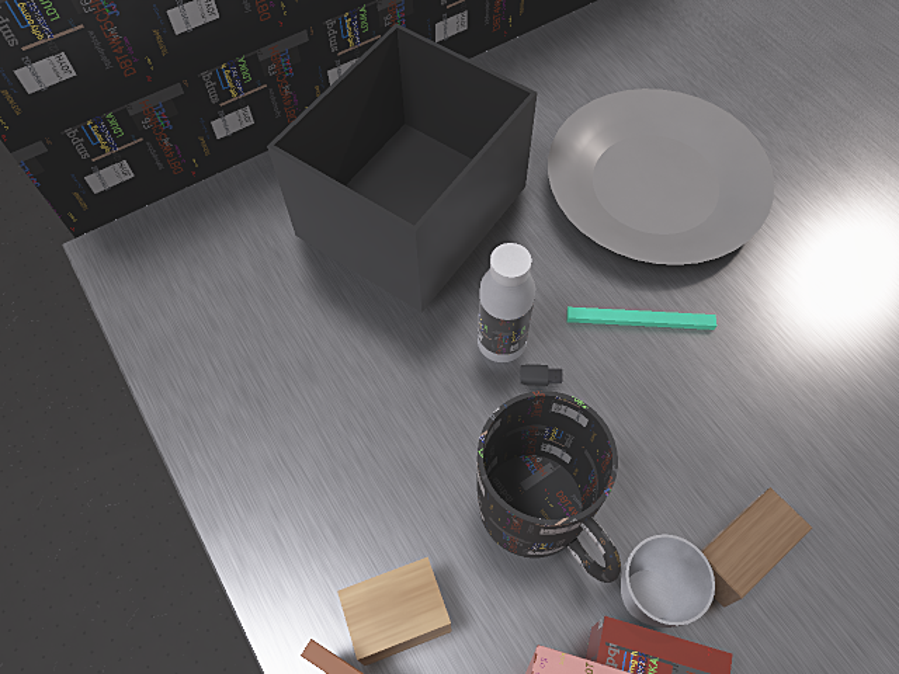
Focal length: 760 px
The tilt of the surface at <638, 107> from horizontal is 24°.
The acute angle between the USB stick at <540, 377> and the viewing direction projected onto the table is 86°.
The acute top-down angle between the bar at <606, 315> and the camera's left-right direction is 4°.
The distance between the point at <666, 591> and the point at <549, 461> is 5.1 inches.
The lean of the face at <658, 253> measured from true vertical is 66°.
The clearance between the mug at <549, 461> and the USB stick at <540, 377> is 2.3 inches.
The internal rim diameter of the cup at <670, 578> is 2.2 inches.
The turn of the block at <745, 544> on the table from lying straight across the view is 39°.
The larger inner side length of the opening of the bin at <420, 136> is 6.5 inches.
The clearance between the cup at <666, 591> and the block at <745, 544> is 0.4 inches.
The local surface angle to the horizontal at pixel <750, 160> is 24°.
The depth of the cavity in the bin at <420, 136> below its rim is 4.7 inches.
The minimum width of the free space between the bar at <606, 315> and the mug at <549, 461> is 5.0 inches.
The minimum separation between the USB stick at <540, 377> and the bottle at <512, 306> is 0.4 inches.
